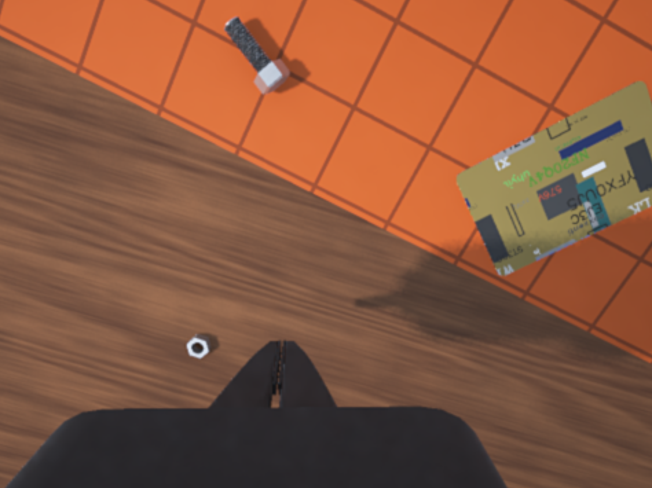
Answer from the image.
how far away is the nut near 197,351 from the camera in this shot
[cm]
20.3 cm

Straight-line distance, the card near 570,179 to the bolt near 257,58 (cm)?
14.6 cm

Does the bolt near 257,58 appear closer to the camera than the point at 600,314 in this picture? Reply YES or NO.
YES

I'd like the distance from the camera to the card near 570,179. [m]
0.189 m

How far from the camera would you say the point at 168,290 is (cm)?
19.8 cm

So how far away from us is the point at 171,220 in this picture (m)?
0.191 m

